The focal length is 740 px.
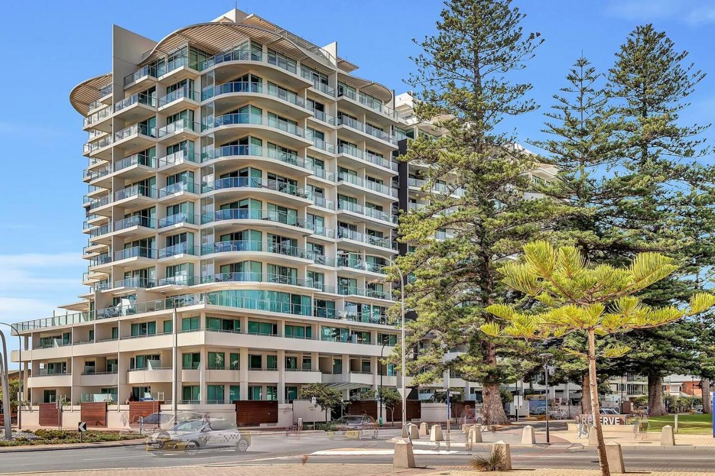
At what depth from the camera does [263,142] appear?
216ft

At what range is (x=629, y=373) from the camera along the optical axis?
5706 cm

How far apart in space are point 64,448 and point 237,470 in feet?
59.0

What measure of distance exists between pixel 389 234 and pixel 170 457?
51631 mm

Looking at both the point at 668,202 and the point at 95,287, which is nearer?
the point at 668,202

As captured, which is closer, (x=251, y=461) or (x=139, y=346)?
(x=251, y=461)

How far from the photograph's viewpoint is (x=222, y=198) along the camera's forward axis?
64.9 meters

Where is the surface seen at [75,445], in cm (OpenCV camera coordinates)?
(-1474, 1087, 3878)

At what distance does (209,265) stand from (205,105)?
14.2 m

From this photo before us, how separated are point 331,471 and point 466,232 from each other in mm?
30384

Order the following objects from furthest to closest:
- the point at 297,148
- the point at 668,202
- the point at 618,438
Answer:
the point at 297,148, the point at 668,202, the point at 618,438

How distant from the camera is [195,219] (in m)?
65.2

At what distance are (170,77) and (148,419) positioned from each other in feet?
100

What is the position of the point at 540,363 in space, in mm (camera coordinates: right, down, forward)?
(12012, 8252, 48688)

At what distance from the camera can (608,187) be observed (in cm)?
5272

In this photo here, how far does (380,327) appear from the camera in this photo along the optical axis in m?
74.4

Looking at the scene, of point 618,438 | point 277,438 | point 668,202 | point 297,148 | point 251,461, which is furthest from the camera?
point 297,148

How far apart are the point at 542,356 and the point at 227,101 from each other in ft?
119

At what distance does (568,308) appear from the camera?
1641 centimetres

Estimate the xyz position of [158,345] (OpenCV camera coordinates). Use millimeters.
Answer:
(-16052, 8669, 59938)

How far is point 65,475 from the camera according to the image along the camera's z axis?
22281 millimetres

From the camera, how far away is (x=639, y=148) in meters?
58.7
